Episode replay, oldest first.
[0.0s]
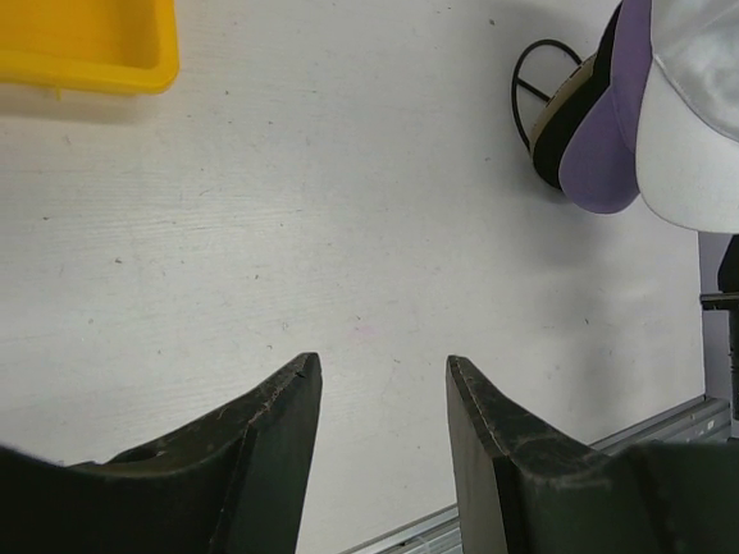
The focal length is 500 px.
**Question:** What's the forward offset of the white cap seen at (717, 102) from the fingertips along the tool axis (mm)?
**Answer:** 280

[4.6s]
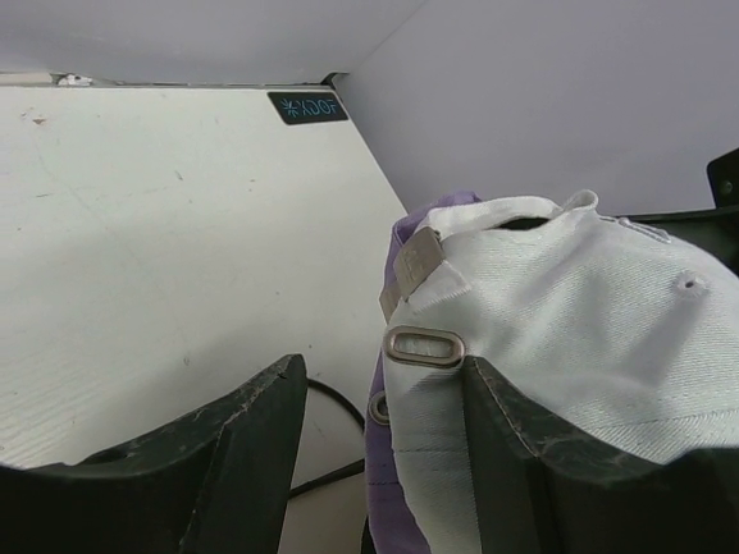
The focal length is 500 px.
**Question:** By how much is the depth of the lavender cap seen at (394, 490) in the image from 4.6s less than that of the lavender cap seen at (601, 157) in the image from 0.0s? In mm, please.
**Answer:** 314

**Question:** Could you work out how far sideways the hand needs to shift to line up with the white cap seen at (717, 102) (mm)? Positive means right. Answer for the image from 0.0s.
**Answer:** 243

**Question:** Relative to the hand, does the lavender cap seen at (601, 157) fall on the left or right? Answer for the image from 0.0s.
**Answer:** right

